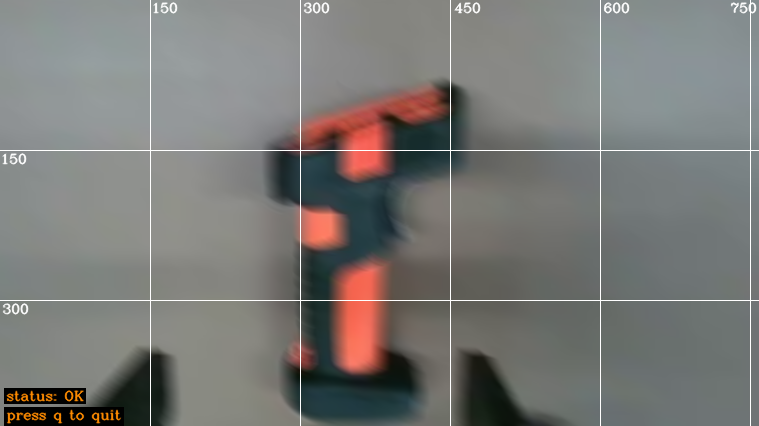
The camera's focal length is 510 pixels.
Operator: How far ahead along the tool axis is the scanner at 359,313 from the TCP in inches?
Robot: Approximately 4.5 inches.
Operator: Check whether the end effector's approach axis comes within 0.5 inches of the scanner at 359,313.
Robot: No
